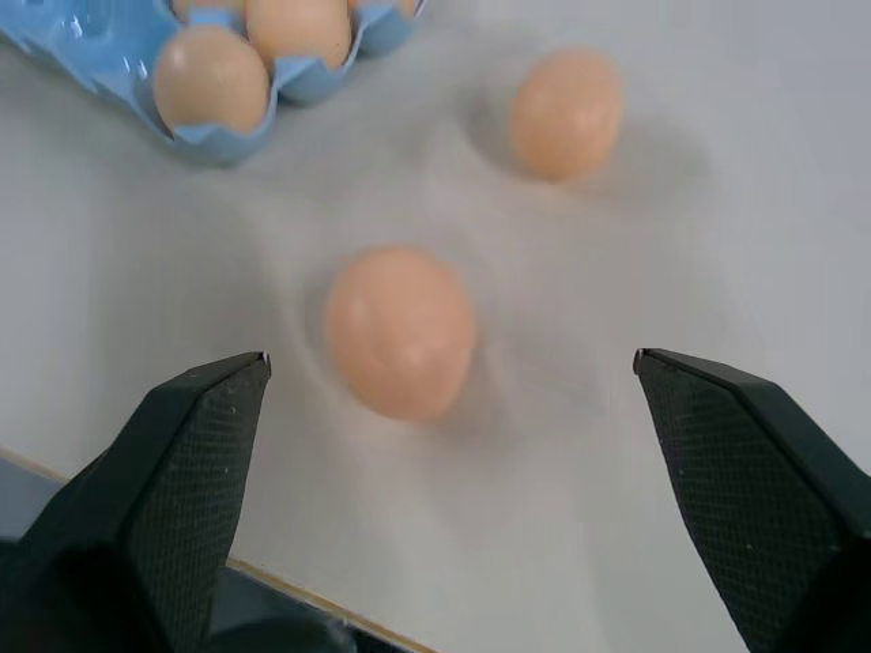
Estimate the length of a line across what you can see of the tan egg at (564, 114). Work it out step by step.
Actual size ≈ 3.7 cm
Edges: (511, 114), (621, 114)
Size in pixels = 621 − 511 = 110 px
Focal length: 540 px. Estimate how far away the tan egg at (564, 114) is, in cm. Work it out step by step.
Distance from the camera = focal length × actual size / size in pixels = 540 × 3.7 / 110 = 18.2 cm
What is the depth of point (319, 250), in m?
0.18
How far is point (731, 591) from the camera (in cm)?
7.1
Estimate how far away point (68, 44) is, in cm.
21.0
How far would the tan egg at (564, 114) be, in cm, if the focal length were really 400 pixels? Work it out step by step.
Distance from the camera = focal length × actual size / size in pixels = 400 × 3.7 / 110 = 13.5 cm
